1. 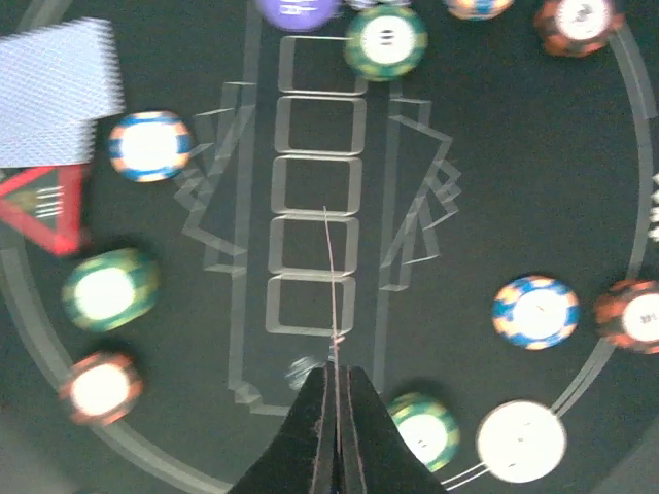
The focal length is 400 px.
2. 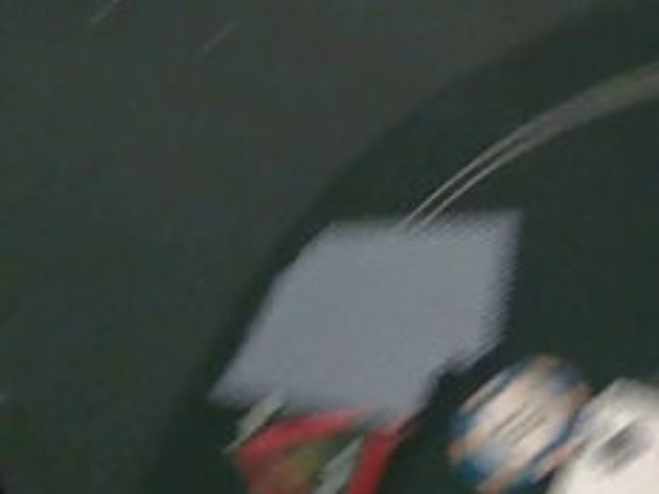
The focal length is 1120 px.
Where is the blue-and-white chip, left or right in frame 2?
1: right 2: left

1

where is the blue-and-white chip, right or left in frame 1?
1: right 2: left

2

